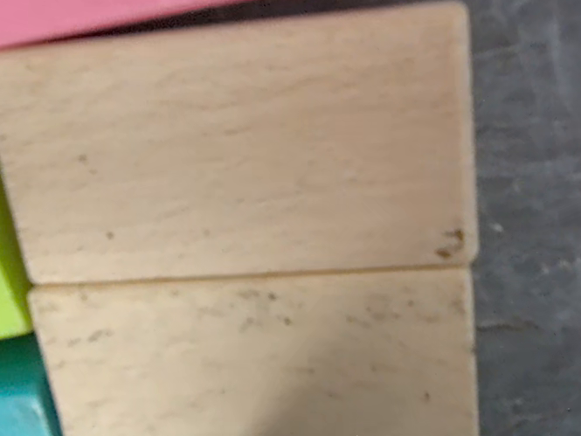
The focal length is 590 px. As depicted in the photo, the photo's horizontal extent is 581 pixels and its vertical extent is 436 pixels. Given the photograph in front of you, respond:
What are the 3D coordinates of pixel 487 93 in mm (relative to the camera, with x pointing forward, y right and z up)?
(76, 27, 16)

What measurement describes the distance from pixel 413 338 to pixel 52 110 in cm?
5.2

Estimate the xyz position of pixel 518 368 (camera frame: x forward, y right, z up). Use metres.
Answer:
(0.089, 0.036, -0.021)

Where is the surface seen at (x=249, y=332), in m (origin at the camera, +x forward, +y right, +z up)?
(0.079, -0.005, -0.014)

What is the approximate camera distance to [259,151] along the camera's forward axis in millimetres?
70

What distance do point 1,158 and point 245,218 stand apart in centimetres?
3.2

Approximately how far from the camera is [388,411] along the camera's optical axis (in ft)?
0.259

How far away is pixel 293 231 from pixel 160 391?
30 mm

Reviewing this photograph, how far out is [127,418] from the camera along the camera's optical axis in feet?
0.288

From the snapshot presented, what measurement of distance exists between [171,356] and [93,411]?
0.051ft

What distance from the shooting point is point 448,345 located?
0.074 m

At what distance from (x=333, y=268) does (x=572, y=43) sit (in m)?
0.041

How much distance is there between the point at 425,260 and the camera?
0.230 ft

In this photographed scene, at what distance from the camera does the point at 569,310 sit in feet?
0.276

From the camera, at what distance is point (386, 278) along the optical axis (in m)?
0.072

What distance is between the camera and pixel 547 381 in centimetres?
8.9

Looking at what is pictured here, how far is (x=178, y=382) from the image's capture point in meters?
0.084
